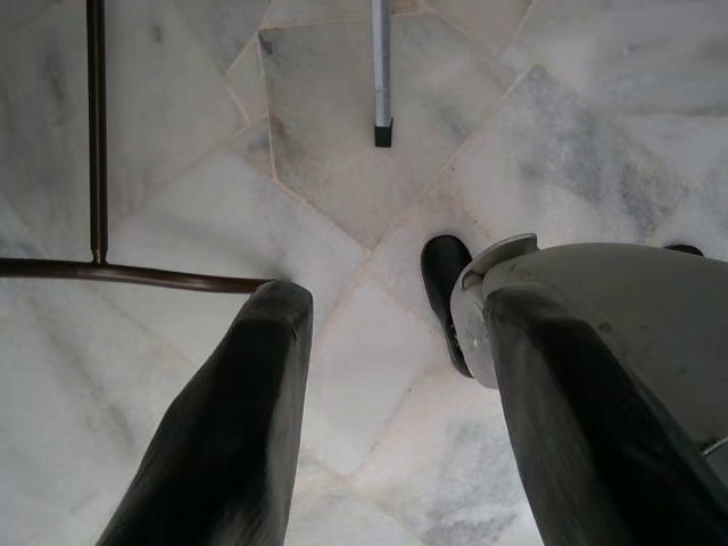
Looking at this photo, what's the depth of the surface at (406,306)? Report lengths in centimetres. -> 63.1
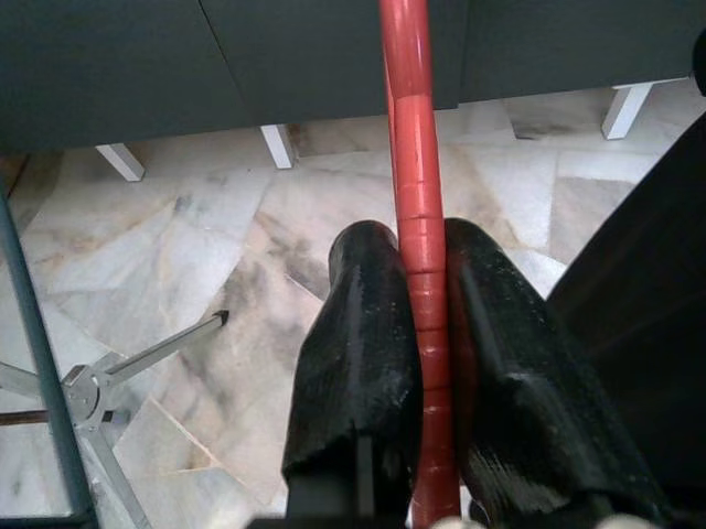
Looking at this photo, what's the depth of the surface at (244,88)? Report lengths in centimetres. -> 74.1
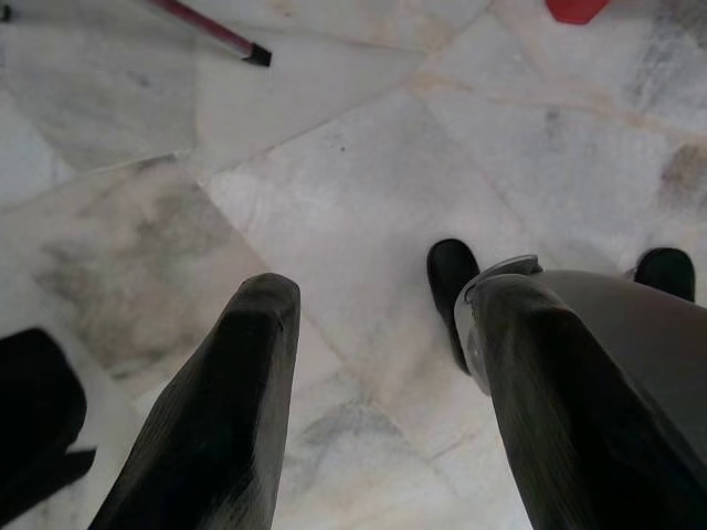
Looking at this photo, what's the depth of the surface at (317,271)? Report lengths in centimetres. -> 64.9
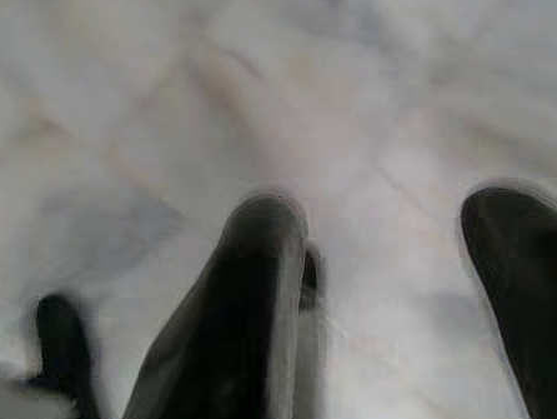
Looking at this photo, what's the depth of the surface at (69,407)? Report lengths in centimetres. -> 59.8
